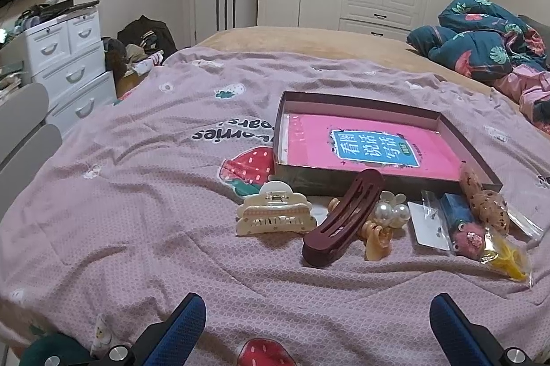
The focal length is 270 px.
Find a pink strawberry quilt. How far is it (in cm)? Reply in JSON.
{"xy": [138, 215], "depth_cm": 24.9}
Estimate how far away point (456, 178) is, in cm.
36.6
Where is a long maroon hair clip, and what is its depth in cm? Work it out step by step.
Position in the image: (343, 217)
Opposite edges: (333, 209), (358, 230)
Size in pixels = sqrt((358 - 333)^2 + (230 - 209)^2) = 33 px
True size: about 3.2 cm
Distance from the camera = focal length * true size / size in pixels = 270 * 3.2 / 33 = 26.2 cm
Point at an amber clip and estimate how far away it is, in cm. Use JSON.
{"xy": [376, 246], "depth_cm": 25.3}
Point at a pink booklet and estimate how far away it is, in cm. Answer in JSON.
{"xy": [374, 151], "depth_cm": 38.3}
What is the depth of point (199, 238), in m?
0.23
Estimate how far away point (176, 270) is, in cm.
21.0
